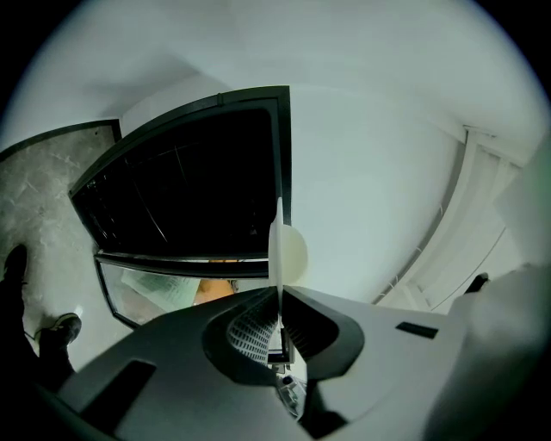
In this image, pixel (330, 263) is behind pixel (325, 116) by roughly 600 mm.
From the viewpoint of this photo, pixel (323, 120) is 566 mm away.
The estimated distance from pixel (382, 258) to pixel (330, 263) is 641 mm.
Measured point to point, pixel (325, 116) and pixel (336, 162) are 264 mm apart.
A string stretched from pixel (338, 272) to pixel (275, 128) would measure 1410 mm.
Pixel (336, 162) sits 693 mm from the camera.
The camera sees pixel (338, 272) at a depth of 1237 mm.
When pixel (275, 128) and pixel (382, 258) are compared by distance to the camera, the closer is pixel (275, 128).
